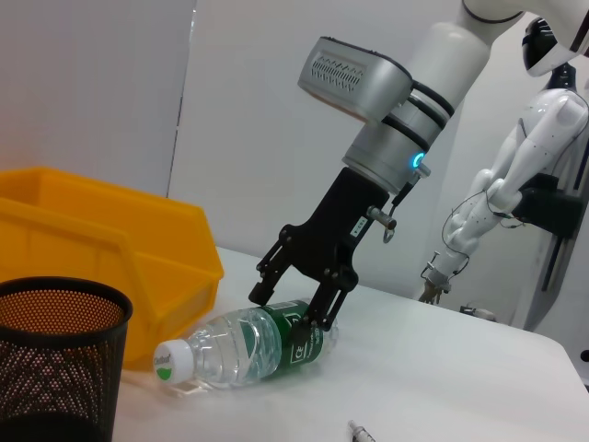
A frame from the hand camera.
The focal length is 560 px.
Depth difference? the spot at 238,418 vs. the spot at 37,428. Use cm. No need to be exact. Just the number.
13
Depth difference? the spot at 462,279 vs. the spot at 35,166. Use cm. No need to be exact. Just the number.
201
Depth difference? the spot at 222,91 vs. the spot at 458,349. Use cm. No need to be exact. Just the number.
17
Estimate the distance that separates the spot at 458,349 and the spot at 222,91. Use cm. No need to be exact. Just the number.
48
How far does the spot at 410,329 lie from the point of view of this shot (cm)? No need to be exact. Just the number.
69
Give an estimate of the distance between the spot at 37,428 and the spot at 410,329. Use cm. No need to be exact. Just the number.
48
In three-dimensional space, how far apart are the spot at 35,166 and the spot at 462,279 (cm)? No need to be exact. Just the number.
229
